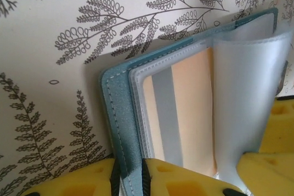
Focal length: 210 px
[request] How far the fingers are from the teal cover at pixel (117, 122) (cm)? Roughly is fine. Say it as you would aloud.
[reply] Two centimetres.
